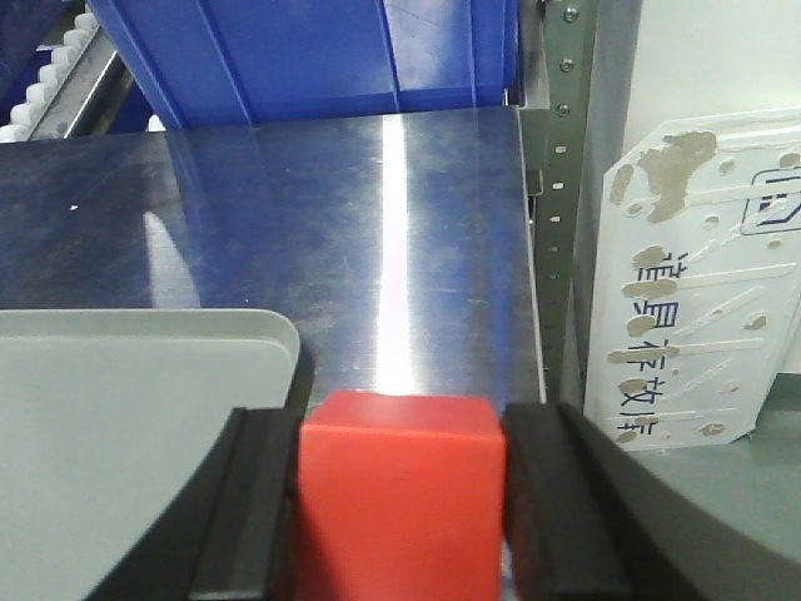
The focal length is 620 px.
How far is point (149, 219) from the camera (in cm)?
46.4
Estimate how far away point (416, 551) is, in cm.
9.9
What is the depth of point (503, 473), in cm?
10.0
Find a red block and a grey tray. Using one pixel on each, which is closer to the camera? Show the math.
Red block: pixel (402, 476), depth ≈ 9.8 cm
Grey tray: pixel (118, 400), depth ≈ 34.3 cm
Depths: 9.8 < 34.3
Answer: red block
